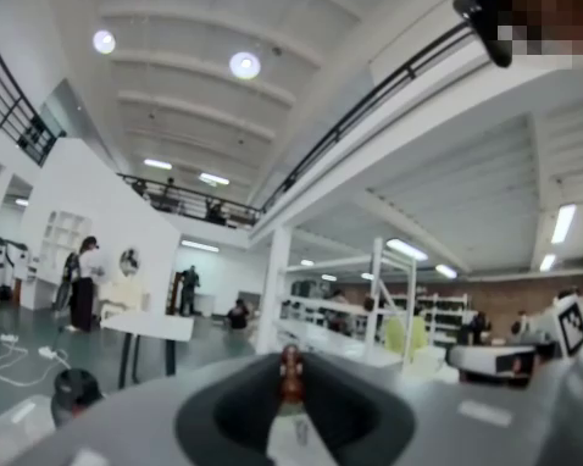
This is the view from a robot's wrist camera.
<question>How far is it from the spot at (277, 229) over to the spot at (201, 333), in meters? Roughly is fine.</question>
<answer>2.7</answer>
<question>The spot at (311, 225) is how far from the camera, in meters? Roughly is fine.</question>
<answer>3.8</answer>
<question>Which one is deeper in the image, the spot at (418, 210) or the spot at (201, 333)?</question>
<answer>spot at (201, 333)</answer>
